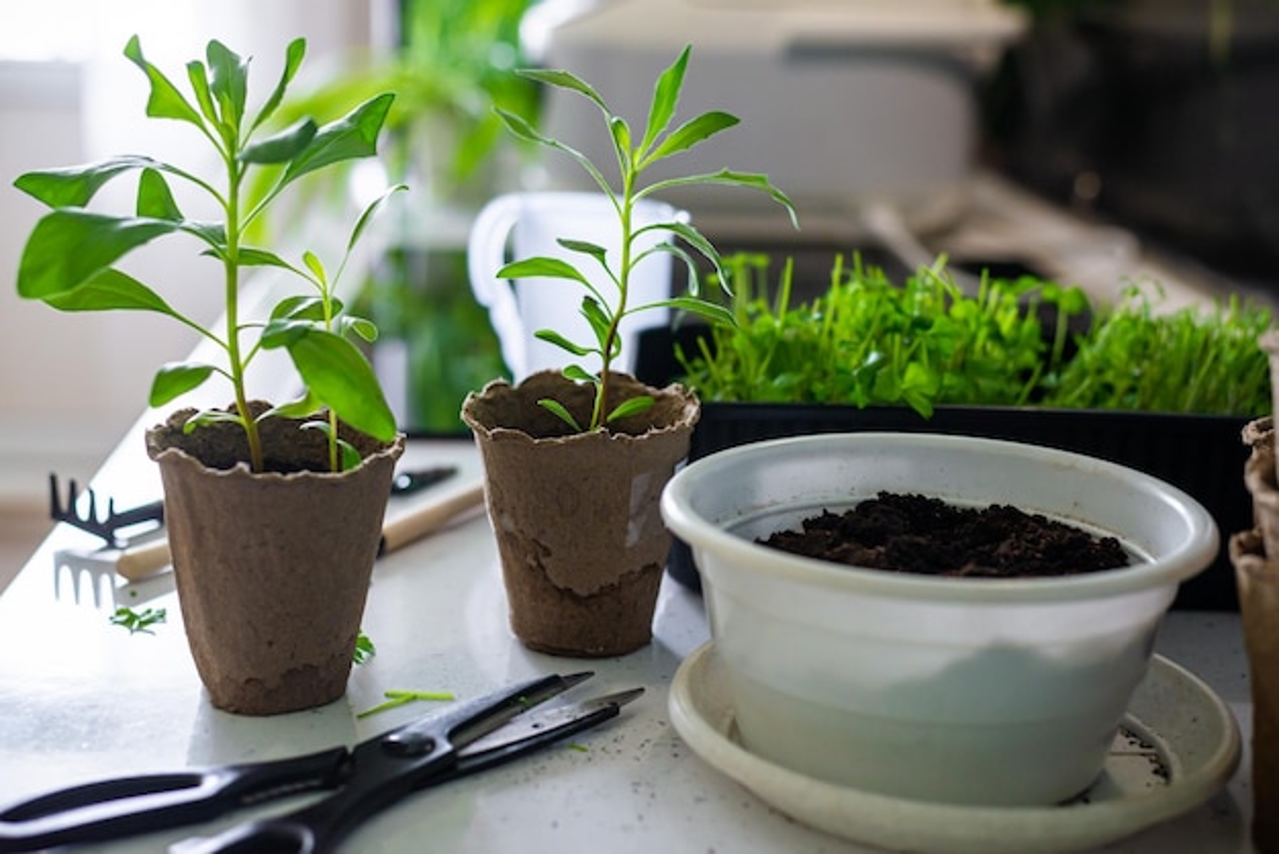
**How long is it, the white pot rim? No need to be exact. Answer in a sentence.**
My estimate is 0.18 metres.

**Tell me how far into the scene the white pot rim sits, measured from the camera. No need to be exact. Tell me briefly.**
0.73 metres.

